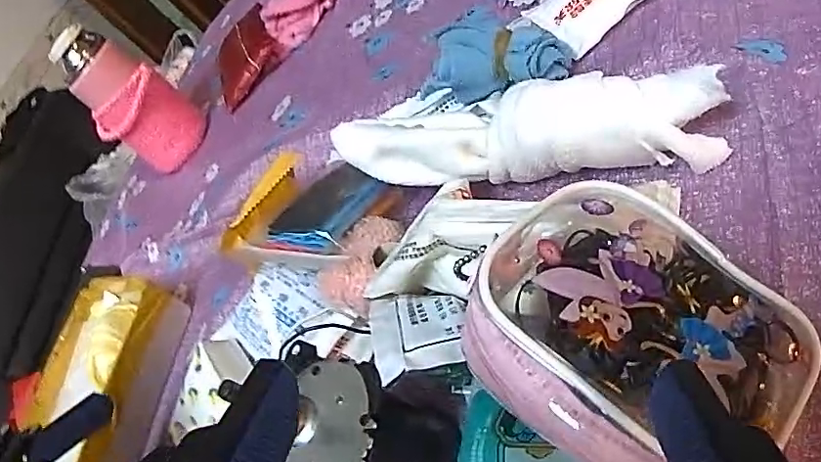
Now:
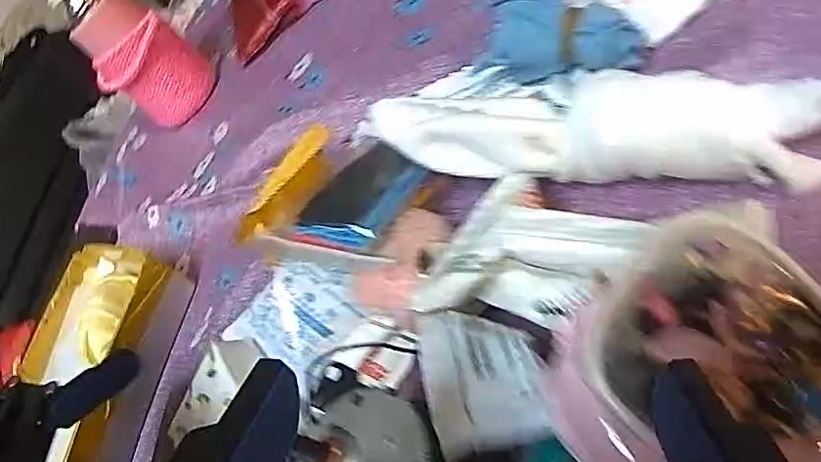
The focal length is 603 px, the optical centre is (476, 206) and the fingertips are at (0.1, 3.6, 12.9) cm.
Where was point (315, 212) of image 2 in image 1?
[285, 222]
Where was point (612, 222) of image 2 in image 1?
[526, 204]
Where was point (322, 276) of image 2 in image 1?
[293, 279]
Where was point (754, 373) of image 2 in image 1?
[636, 304]
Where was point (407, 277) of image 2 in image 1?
[362, 271]
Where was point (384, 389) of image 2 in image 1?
[337, 358]
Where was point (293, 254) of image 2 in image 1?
[269, 261]
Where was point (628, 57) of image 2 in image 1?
[554, 70]
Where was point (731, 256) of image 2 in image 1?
[618, 214]
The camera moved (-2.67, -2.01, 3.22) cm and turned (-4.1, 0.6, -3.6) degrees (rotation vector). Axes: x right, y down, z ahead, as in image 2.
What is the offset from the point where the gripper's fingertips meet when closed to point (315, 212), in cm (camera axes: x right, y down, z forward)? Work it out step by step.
Same point in image 1: (285, 222)
Lens distortion: small
Corrected for the turn = (285, 222) rotated by (4.1, -0.6, 3.6) degrees = (278, 167)
Parallax in y = 167 - 212 = -45 px
Pixels from centre = 167 - 206 = -39 px
Depth = (focal length × move down - pixels from centre × move ahead) / parallax = (603 × (-2.01) - (-39) × 3.22) / (-45) = (-1212.03 - (-125.58)) / (-45) = -1086.45 / (-45) = 24.1 cm
Right of the camera = (x - centre x) × depth / focal length = (315 - 476) × 24.1 / 603 = -6.4 cm
Down from the camera = (y - centre y) × depth / focal length = (212 - 206) × 24.1 / 603 = 0.2 cm
Offset = (right, down, depth) - fingertips = (-6.4, 0.2, 24.1) - (0.1, 3.6, 12.9) = (-6.5, -3.4, 11.2) cm
Between the fingers? no
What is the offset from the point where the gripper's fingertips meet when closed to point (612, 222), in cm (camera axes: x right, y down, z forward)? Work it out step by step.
Same point in image 1: (526, 204)
Lens distortion: small
Corrected for the turn = (526, 204) rotated by (4.1, -0.6, 3.6) degrees = (521, 164)
Parallax in x = 521 - 612 = -91 px
Pixels from centre = 521 - 476 = 45 px
Depth = (focal length × move right - pixels from centre × move ahead) / parallax = (603 × (-2.67) - 45 × 3.22) / (-91) = (-1610.01 - 144.9) / (-91) = -1754.91 / (-91) = 19.3 cm
Right of the camera = (x - centre x) × depth / focal length = (612 - 476) × 19.3 / 603 = 4.4 cm
Down from the camera = (y - centre y) × depth / focal length = (222 - 206) × 19.3 / 603 = 0.5 cm
Offset = (right, down, depth) - fingertips = (4.4, 0.5, 19.3) - (0.1, 3.6, 12.9) = (4.3, -3.1, 6.4) cm
Between the fingers? no
